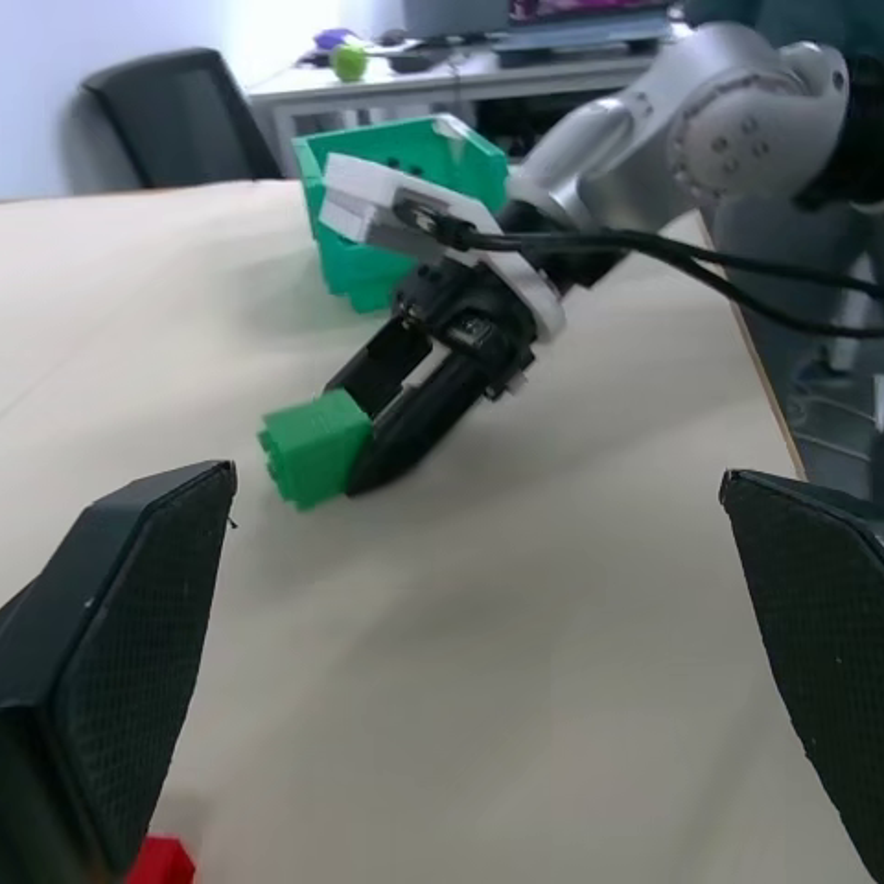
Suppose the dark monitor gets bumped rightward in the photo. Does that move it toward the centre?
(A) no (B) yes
B
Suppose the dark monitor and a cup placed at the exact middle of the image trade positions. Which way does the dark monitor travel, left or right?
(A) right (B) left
A
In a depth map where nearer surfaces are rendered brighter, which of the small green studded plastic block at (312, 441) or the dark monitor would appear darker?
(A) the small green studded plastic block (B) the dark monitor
A
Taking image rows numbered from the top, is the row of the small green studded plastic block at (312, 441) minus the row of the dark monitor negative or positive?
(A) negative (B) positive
A
